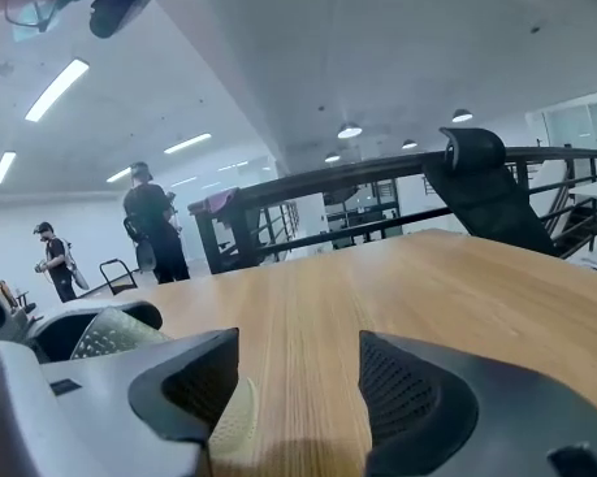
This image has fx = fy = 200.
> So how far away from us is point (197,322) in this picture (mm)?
Approximately 327mm.
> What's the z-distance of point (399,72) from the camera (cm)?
Approximately 288.4cm.
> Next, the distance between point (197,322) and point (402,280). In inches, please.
Approximately 15.1in.
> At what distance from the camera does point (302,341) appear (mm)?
Approximately 231mm.
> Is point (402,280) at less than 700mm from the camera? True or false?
True.
